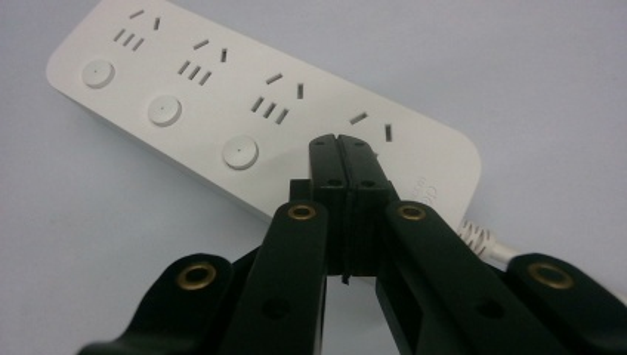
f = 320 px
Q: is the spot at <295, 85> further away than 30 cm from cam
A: no
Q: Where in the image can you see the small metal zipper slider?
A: not visible
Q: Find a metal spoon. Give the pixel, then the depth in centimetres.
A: can't see any metal spoon
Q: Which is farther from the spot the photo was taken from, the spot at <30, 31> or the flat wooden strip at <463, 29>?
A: no flat wooden strip in view
